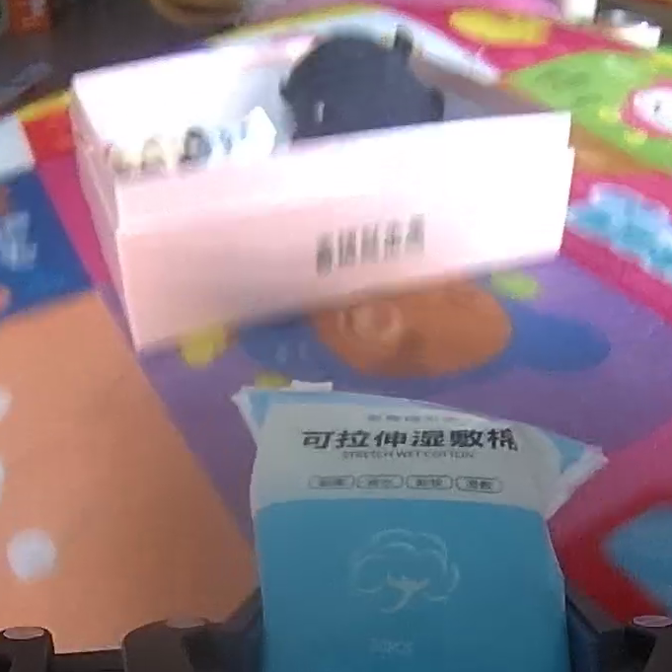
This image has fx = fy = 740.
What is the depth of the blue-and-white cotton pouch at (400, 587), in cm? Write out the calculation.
Actual size ≈ 4.8 cm
Edges: (260, 587), (564, 588)
Size in pixels = √((564 − 260)² + (588 − 587)²) = 304 px
Depth = focal length × actual size / size in pixels = 740 × 4.8 / 304 = 11.7 cm
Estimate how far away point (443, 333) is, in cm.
27.7
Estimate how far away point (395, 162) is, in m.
0.264
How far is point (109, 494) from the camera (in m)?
0.206
